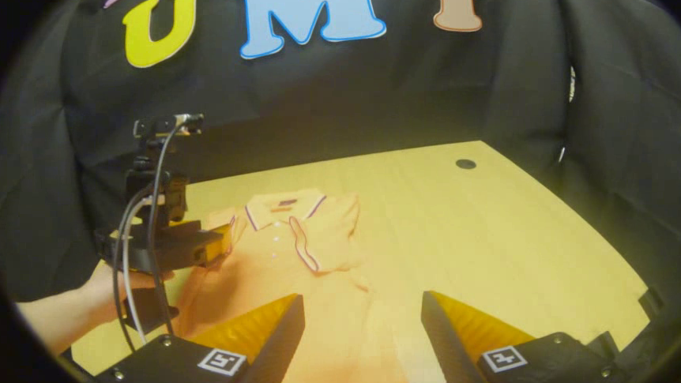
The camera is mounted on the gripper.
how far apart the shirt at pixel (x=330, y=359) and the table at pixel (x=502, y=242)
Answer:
~34.6 centimeters
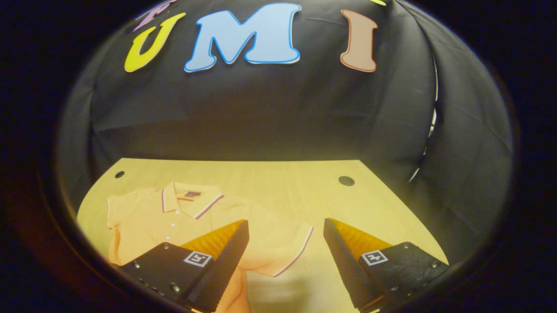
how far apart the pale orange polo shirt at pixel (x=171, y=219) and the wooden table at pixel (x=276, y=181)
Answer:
~31.3 centimeters
